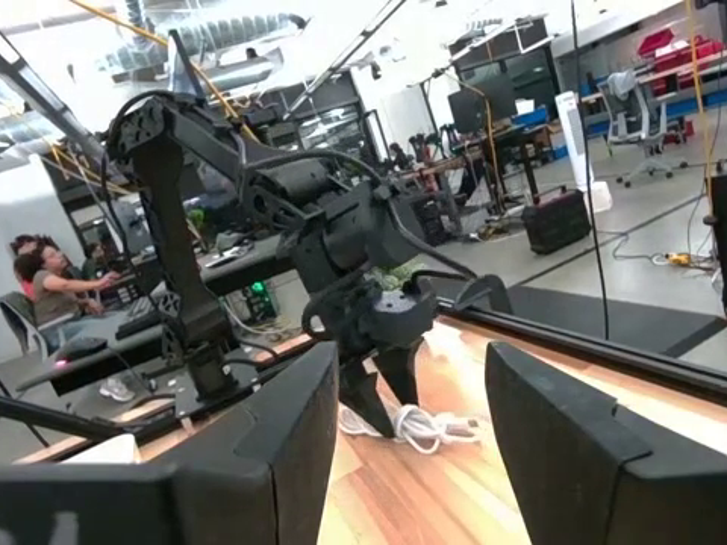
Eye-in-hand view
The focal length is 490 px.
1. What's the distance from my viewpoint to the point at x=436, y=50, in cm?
522 centimeters
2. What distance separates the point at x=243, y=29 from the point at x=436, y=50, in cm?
208 centimeters
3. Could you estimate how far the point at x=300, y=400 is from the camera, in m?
0.08 meters
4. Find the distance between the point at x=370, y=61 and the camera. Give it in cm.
525 centimeters
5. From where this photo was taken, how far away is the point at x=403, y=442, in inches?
20 inches
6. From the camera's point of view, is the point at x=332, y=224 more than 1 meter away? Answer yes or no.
no
